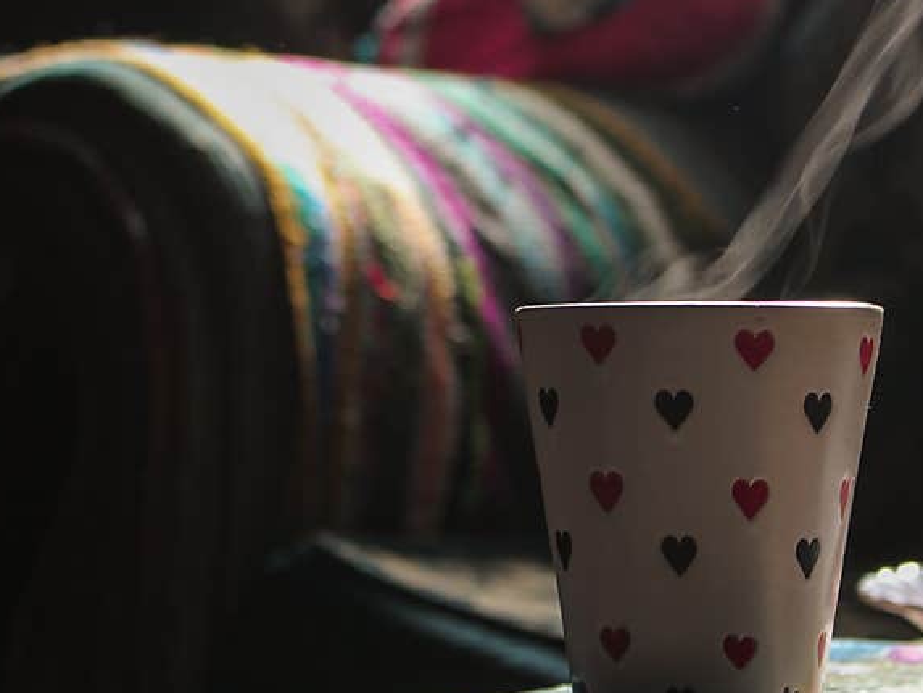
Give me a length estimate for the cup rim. about 84 millimetres
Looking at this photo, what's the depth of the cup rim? about 652 millimetres
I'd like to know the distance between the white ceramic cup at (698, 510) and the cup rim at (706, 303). about 49 millimetres
